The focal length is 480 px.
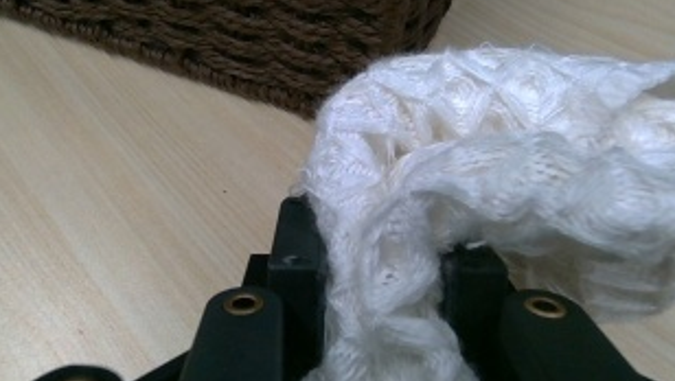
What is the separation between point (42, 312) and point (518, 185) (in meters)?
0.147

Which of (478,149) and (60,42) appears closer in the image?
(478,149)

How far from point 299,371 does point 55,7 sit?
203mm

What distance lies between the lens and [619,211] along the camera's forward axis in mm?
72

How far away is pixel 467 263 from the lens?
77mm

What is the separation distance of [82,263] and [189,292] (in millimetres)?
39

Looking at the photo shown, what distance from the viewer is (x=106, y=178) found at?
176 mm

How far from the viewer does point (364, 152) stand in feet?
0.288

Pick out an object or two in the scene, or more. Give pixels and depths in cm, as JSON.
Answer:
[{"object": "white knitted cloth", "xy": [533, 160], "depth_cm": 7.5}]

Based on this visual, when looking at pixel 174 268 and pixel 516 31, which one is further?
pixel 516 31

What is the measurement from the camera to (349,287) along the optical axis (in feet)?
0.259

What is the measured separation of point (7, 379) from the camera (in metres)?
0.136

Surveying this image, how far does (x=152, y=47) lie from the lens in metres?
0.200

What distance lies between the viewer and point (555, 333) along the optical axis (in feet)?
0.211

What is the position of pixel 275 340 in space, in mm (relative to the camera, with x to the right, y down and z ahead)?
(-8, 20, 62)

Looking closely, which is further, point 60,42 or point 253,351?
point 60,42

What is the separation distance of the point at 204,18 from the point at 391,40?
0.235ft

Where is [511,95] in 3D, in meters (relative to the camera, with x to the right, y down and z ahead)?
(0.030, -0.017, 0.085)
